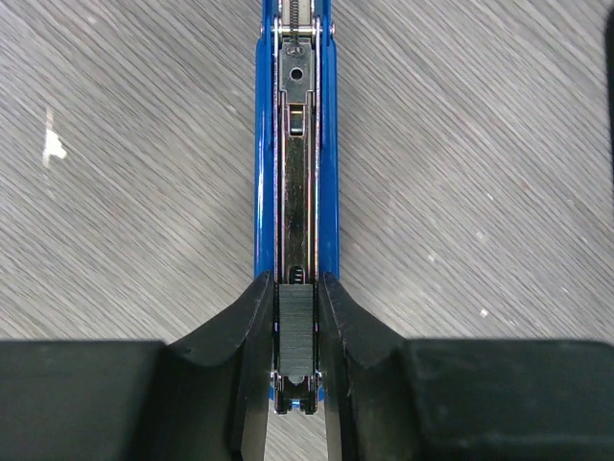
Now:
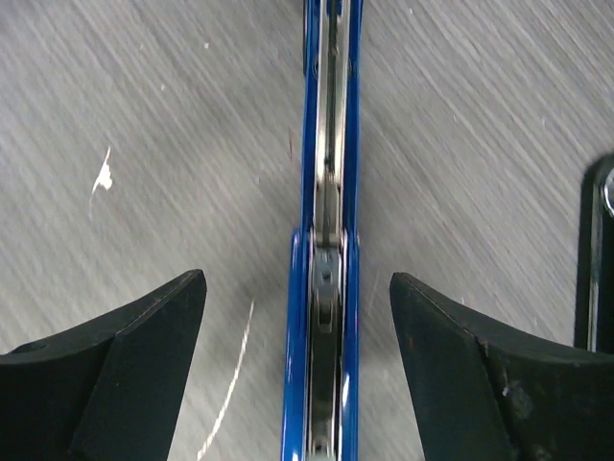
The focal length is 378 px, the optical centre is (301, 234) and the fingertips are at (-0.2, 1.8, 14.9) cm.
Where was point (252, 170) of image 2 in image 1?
[224, 98]
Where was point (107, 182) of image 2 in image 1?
[60, 152]
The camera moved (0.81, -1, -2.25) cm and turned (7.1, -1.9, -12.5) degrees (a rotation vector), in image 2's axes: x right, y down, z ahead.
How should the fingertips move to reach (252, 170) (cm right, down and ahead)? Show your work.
Match in image 1: (224, 98)
Lens distortion: small
With the camera's turn undone = (224, 98) rotated by (-7.1, 1.9, 12.5) degrees = (264, 138)
Parallax in y = 138 - 170 = -32 px
Pixels from centre = 138 - 234 = -96 px
Depth = (focal length * move down - pixels from centre * move ahead) / parallax = (378 * (-1) - (-96) * (-2.25)) / (-32) = (-378 - 216) / (-32) = -594 / (-32) = 18.6 cm
Right of the camera = (x - centre x) * depth / focal length = (252 - 301) * 18.6 / 378 = -2.4 cm
Down from the camera = (y - centre y) * depth / focal length = (170 - 234) * 18.6 / 378 = -3.1 cm
From the fingertips = (right, down, depth) - fingertips = (-2.4, -3.1, 18.6) - (-0.2, 1.8, 14.9) = (-2.2, -4.9, 3.7) cm
Between the fingers? no
